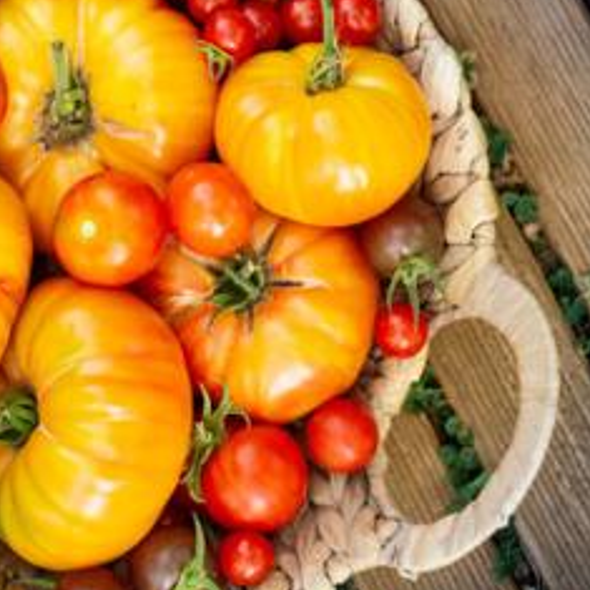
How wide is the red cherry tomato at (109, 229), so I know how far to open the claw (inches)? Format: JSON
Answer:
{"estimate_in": 1.6}
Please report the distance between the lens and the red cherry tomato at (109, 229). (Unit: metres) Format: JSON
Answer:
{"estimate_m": 0.824}
